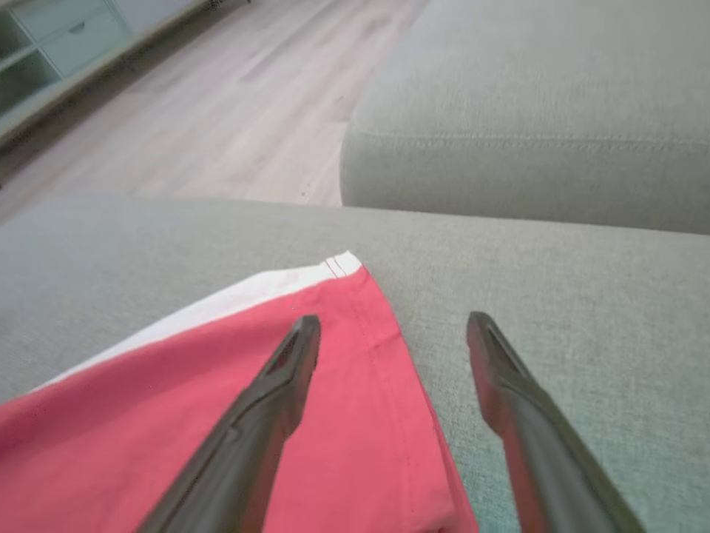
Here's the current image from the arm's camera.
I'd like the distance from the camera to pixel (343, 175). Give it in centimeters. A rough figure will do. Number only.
48
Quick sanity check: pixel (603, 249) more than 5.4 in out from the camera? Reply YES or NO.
YES.
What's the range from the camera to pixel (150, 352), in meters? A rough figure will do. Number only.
0.18
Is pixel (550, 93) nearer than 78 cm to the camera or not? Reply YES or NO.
YES.
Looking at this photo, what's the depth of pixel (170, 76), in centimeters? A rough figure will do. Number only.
193
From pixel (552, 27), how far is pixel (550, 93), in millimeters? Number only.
117
